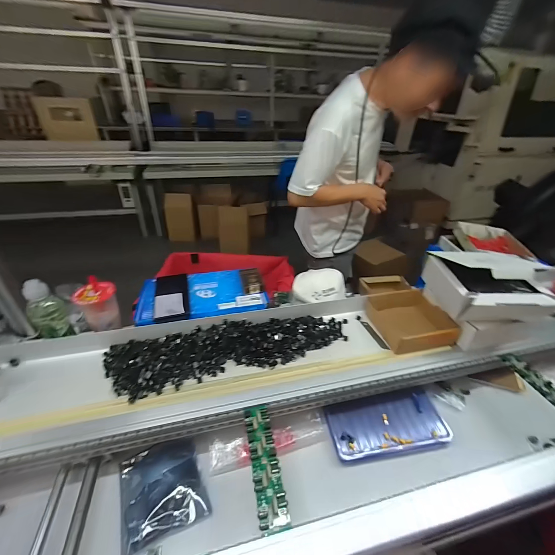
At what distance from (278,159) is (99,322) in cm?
217.7

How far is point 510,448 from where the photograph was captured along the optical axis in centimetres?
63.7

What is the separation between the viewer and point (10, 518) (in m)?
0.441

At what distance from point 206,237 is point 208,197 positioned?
379mm

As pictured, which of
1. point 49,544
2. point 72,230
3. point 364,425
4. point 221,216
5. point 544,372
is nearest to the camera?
point 49,544

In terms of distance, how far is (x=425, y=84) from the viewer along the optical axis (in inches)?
28.09

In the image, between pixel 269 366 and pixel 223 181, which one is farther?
pixel 223 181

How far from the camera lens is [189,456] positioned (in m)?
0.532

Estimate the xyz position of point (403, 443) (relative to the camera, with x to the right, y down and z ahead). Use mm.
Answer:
(245, 323, 541)

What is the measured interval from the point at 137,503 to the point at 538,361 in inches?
38.93

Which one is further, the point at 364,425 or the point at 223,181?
the point at 223,181

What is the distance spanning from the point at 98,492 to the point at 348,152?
37.90 inches

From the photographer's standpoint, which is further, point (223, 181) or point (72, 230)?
point (223, 181)

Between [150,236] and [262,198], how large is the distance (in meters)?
1.024

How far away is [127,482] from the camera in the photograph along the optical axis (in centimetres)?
48.2

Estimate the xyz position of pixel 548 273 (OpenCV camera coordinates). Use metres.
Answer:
(0.805, -0.011, 0.826)

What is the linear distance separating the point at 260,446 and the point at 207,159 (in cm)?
237.8

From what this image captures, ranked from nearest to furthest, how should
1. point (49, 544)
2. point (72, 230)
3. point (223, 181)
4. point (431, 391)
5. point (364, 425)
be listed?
point (49, 544), point (364, 425), point (431, 391), point (72, 230), point (223, 181)

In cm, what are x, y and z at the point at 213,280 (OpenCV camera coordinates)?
(-16.9, 0.9, 73.2)

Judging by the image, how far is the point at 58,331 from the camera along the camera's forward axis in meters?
0.650

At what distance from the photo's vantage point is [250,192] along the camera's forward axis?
245.1 centimetres

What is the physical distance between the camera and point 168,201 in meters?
2.356

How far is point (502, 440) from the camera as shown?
0.647 m
